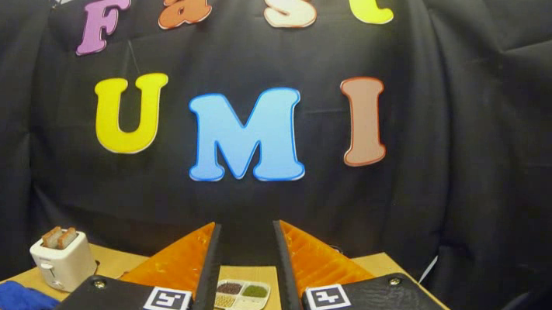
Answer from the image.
(1) At what distance from the camera does point (x=160, y=52) appear?
Solution: I'd estimate 619 mm.
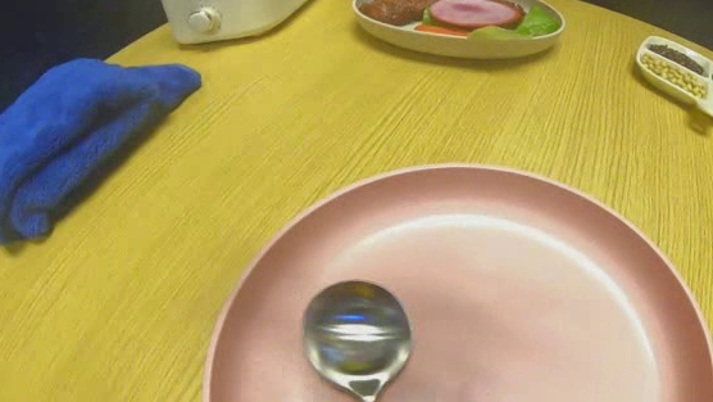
(2) At what distance from the camera does point (x=489, y=158) appear?
Solution: I'd estimate 236 mm.
